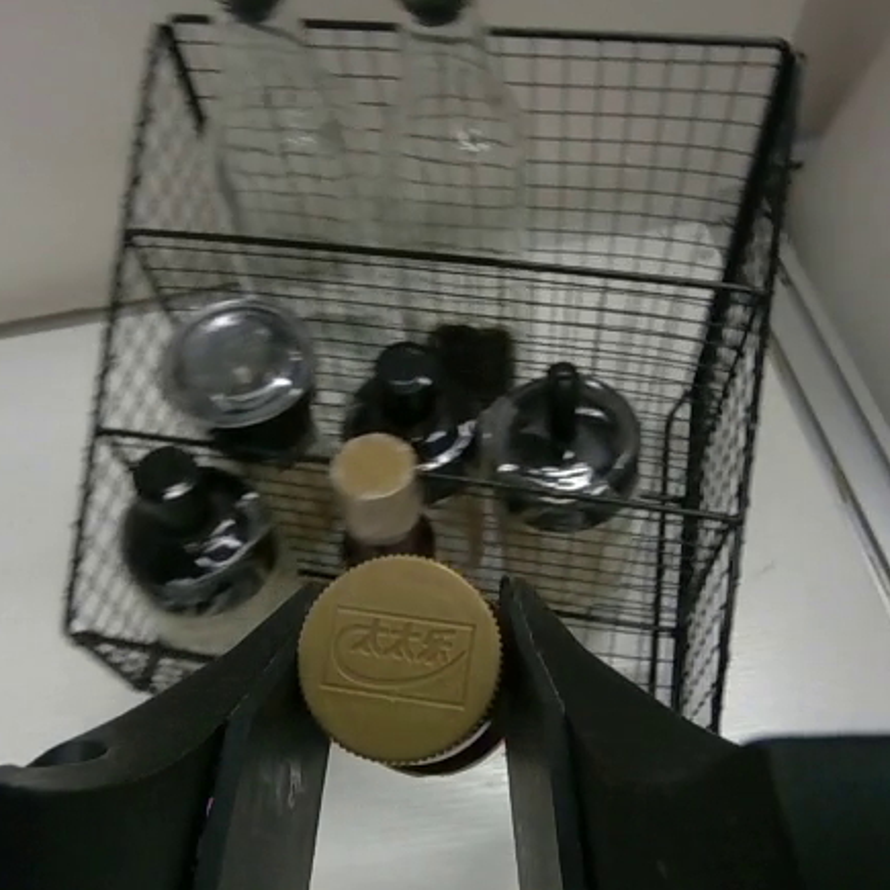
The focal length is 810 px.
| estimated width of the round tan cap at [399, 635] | 0.027 m |
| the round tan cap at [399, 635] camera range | 0.109 m |
